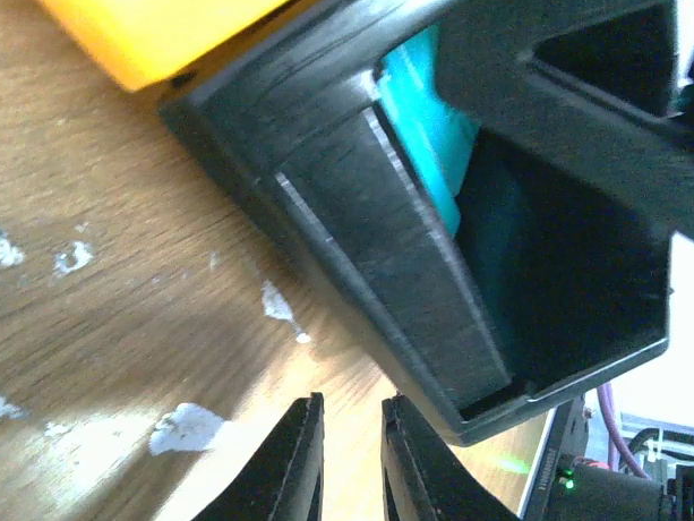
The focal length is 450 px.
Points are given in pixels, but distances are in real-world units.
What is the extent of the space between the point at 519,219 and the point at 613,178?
85 mm

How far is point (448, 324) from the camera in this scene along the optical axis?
3.73 inches

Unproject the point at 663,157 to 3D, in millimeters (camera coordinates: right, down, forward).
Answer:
(47, -15, 65)

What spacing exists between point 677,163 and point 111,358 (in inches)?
3.88

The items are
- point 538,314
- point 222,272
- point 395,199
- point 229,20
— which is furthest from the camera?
point 538,314

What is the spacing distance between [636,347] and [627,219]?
41 millimetres

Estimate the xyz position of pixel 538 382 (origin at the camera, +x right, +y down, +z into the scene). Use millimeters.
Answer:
(49, 31, 113)

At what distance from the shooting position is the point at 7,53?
0.069 metres

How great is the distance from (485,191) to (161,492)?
0.139 meters

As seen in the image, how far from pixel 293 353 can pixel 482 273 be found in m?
0.066

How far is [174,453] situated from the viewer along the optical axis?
9.0 centimetres

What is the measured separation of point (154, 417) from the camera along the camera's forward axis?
3.42 inches

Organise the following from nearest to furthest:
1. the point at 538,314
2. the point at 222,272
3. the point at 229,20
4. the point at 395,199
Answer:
the point at 229,20
the point at 395,199
the point at 222,272
the point at 538,314

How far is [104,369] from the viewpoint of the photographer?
0.080 meters

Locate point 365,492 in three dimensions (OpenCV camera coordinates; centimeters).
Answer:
(0.6, 7.5, 14.2)

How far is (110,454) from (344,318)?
5.0 cm

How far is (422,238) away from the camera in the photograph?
3.19 inches

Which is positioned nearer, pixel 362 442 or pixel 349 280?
pixel 349 280

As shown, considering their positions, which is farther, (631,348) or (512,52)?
(631,348)

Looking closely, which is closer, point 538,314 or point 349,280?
point 349,280

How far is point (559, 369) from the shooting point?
0.114m

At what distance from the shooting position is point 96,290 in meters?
0.079

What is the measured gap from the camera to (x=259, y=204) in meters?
0.070
